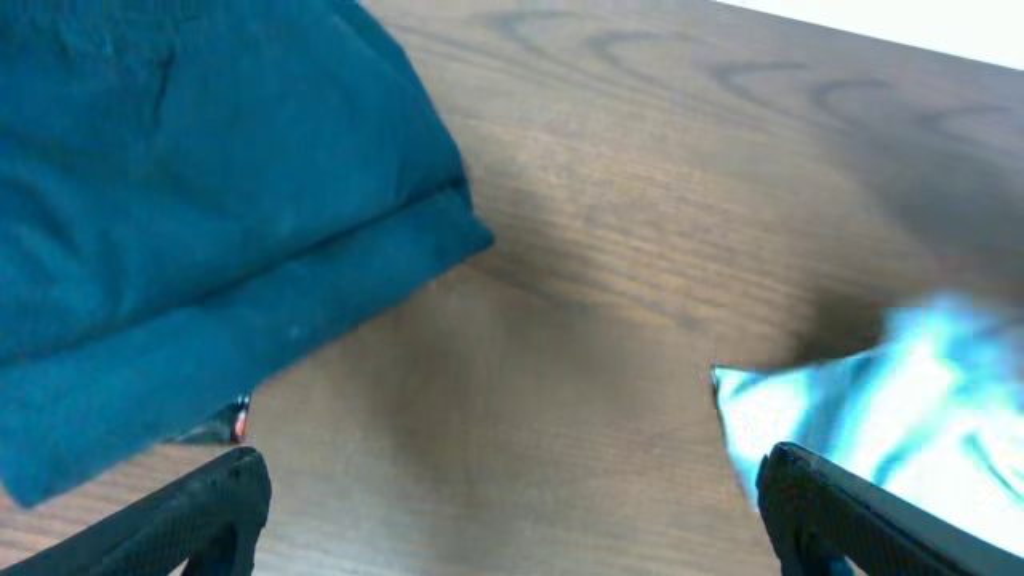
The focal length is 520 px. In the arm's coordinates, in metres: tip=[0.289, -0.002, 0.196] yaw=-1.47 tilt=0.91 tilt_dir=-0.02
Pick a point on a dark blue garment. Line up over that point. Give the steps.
Dark blue garment: at (236, 207)
Going straight down, the gripper lands at: (450, 515)
Gap right in the image ≈ -0.104 m
Gap up in the image ≈ 0.115 m
Image right, in the arm's axes = (cos(yaw), sin(yaw)) = (cos(-1.47), sin(-1.47)) = (0.101, -0.995)
Image up, in the arm's axes = (-sin(yaw), cos(yaw)) = (0.995, 0.101)
Move = gap right × image right + gap up × image up = -0.104 × (0.101, -0.995) + 0.115 × (0.995, 0.101) = (0.104, 0.115) m
Target = tip + move = (0.289, -0.002) + (0.104, 0.115) = (0.393, 0.113) m
Distance to move = √(0.104² + 0.115²) = 0.155 m
Lined up before moving (within 0.02 m)? 0.155 ≥ 0.02, so no
